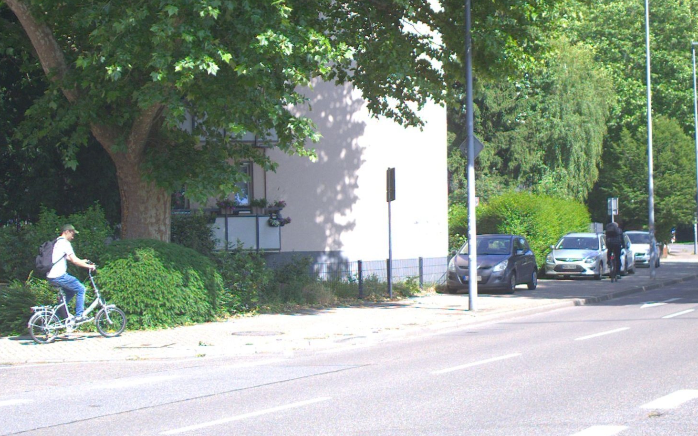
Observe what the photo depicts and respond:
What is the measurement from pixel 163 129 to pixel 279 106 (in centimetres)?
449

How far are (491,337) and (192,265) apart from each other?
5.39 m

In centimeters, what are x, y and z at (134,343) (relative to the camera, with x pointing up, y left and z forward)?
(-190, 327, 2484)

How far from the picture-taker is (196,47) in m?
24.7

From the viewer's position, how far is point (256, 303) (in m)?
30.5

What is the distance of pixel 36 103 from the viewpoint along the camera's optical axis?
34.8 meters

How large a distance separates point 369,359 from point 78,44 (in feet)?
37.9

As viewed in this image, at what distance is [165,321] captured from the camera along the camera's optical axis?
88.3 feet

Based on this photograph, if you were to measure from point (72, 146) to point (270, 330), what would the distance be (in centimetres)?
915

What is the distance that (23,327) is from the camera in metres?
27.0

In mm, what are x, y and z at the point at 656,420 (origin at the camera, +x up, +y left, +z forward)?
(-1589, -2426, 12957)

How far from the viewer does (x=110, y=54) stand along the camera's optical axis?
95.2 feet

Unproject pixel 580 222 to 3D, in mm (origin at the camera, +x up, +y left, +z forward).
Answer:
(-141, -8217, 58130)

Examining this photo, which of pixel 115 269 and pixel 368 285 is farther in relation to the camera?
pixel 368 285

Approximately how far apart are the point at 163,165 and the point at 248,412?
15.5 metres

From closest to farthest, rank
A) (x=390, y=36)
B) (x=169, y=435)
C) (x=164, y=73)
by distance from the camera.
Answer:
(x=169, y=435) → (x=164, y=73) → (x=390, y=36)

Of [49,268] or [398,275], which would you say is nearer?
[49,268]

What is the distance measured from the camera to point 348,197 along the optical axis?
4367cm

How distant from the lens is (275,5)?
89.4 ft

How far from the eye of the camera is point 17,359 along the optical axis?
2283cm

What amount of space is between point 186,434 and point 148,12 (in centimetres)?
1302

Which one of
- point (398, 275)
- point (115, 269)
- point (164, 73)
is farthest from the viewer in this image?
point (398, 275)

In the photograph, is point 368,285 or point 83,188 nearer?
point 83,188
